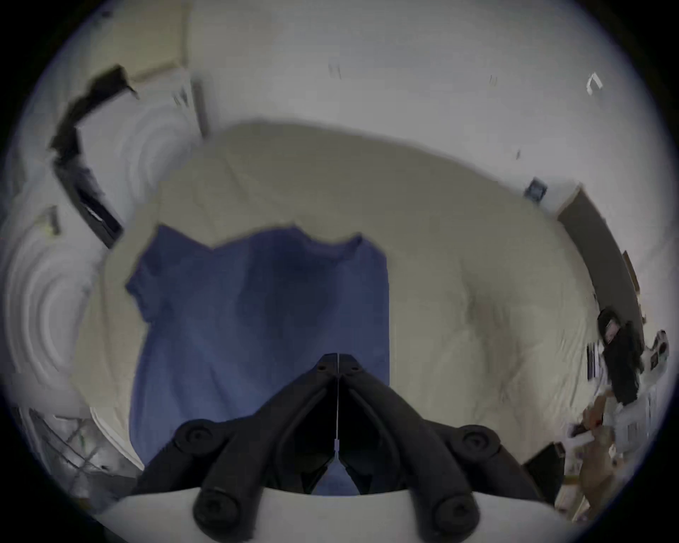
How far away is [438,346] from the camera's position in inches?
11.21

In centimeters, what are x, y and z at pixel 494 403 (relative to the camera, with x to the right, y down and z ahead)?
(28.7, 24.3, 24.3)

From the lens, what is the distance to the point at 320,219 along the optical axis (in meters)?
0.37

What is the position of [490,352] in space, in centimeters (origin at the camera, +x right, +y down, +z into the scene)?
(28.3, 15.1, 28.9)

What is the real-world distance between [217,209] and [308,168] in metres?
0.24

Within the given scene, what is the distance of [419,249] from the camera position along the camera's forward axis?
1.220 feet

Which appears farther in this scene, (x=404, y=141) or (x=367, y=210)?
(x=404, y=141)

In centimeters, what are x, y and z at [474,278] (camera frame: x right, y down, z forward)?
(28.2, 1.3, 36.1)

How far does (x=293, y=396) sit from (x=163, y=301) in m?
0.32

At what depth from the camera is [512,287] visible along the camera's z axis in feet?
1.22

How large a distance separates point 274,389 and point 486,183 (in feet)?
3.15

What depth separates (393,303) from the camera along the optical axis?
0.31m

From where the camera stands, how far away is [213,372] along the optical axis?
0.22 meters

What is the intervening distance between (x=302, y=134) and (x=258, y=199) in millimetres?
365

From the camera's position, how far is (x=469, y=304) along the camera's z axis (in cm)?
33.0

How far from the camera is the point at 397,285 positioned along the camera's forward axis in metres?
0.33

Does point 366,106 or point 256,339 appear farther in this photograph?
point 366,106

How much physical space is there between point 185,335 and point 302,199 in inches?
12.87

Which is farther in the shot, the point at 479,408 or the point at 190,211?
the point at 190,211

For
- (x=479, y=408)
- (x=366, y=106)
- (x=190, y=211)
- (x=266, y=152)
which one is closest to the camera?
(x=479, y=408)

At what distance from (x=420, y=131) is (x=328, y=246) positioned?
781 mm

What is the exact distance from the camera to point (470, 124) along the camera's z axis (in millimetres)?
606

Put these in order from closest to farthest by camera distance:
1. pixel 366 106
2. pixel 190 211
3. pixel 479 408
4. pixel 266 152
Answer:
pixel 479 408, pixel 190 211, pixel 266 152, pixel 366 106
